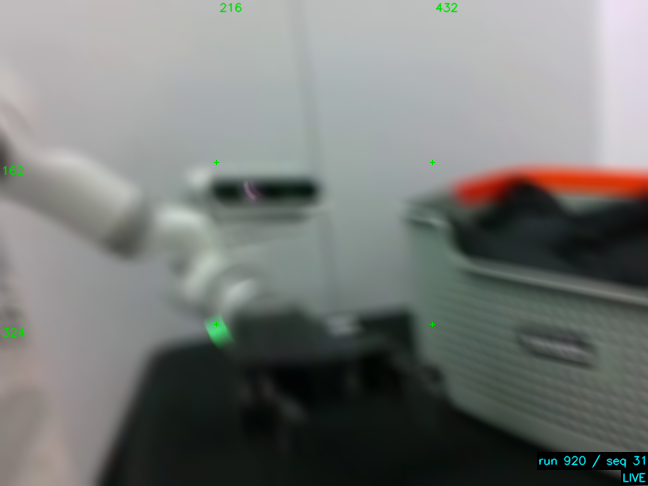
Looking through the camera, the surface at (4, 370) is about 86.0 inches away.
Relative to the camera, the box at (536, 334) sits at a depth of 18.3 inches.
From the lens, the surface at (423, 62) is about 32.1 inches away.
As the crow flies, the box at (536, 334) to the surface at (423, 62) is 18.5 inches.
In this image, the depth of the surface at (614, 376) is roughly 16.8 inches.
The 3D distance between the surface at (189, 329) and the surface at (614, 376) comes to 22.9 inches.
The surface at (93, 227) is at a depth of 18.6 inches.
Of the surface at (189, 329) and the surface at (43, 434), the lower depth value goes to the surface at (189, 329).
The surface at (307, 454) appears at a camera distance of 21.2 inches.
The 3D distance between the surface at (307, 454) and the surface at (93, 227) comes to 10.4 inches.
